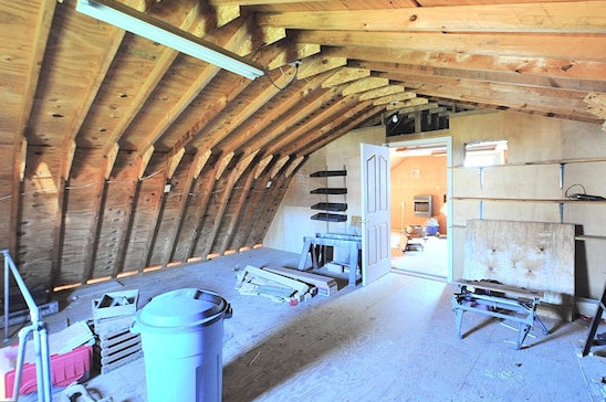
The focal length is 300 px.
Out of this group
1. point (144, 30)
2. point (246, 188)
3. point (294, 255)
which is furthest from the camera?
point (294, 255)

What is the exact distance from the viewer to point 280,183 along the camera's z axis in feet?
21.0

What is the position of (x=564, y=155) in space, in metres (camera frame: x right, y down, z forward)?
(3.22, -0.57, 3.77)

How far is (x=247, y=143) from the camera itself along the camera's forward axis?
4492mm

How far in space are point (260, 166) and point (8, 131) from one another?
328cm

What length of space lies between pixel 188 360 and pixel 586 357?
140 inches

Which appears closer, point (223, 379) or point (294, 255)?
point (223, 379)

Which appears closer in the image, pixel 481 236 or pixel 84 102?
pixel 84 102

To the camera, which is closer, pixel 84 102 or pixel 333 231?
pixel 84 102

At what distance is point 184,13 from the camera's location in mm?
2104

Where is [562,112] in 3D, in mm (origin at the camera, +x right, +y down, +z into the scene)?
(2942, -1018, 3460)

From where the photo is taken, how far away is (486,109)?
4264mm

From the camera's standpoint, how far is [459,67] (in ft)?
7.66

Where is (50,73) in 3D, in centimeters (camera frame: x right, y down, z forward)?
(-199, -101, 226)

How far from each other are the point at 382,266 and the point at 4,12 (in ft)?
17.0

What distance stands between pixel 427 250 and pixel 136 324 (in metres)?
6.59

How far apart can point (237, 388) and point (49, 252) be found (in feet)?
11.2

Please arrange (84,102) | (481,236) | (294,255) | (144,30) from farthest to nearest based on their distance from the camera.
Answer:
(294,255) > (481,236) > (84,102) > (144,30)

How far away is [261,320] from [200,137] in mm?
2485

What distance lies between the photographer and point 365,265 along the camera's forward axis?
15.6 ft

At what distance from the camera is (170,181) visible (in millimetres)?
4371

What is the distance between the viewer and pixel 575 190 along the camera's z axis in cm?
374

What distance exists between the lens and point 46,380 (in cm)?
154
